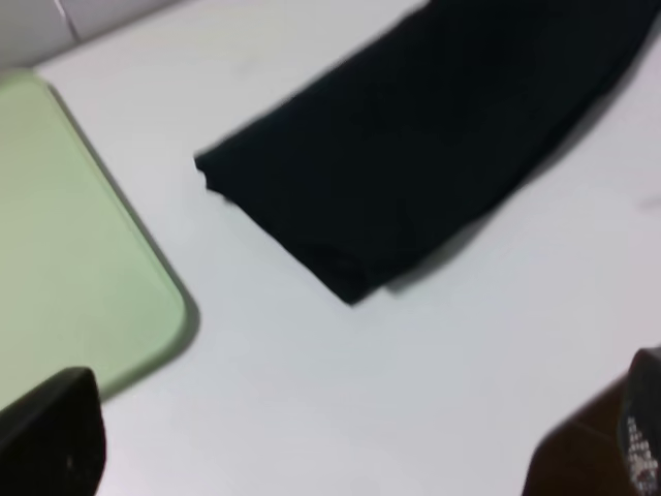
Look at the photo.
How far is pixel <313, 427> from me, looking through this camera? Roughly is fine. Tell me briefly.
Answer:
About 15 in.
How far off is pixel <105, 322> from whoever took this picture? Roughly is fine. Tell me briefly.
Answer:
Looks like 18 in.
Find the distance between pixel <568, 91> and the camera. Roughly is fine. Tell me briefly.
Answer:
20 in.
